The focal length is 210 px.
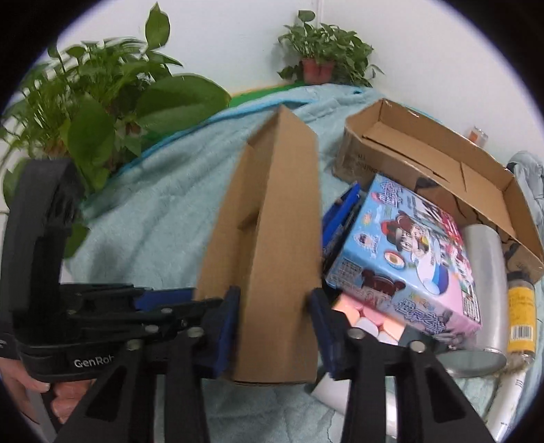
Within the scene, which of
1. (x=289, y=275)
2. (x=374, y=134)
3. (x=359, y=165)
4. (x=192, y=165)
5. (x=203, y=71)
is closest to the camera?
(x=289, y=275)

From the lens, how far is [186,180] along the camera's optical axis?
30.5cm

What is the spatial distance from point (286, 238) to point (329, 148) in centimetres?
30.4

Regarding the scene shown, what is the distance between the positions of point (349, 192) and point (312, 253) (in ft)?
0.36

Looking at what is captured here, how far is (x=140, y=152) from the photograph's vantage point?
0.28 metres

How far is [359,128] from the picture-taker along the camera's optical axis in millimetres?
360

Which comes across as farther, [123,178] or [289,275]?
[123,178]

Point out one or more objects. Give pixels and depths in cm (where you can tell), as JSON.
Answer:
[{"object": "silver can", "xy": [484, 273]}, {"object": "larger open carton", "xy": [428, 159], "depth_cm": 38.0}, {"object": "cartoon-printed box", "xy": [408, 258]}, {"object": "yellow-labelled bottle", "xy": [521, 315]}]

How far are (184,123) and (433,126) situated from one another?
1.862ft

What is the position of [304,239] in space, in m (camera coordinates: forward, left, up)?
(0.136, -0.021, -0.012)

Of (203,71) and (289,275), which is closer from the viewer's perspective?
(289,275)

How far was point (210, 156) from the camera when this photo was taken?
0.34 m

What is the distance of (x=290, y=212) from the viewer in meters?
0.14

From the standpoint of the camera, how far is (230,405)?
4.88 inches

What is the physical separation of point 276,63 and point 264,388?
105.8cm

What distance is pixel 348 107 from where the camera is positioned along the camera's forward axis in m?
0.57

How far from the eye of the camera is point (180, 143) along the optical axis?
0.32 m

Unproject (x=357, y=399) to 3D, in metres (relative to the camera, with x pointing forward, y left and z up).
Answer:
(0.038, -0.023, -0.047)
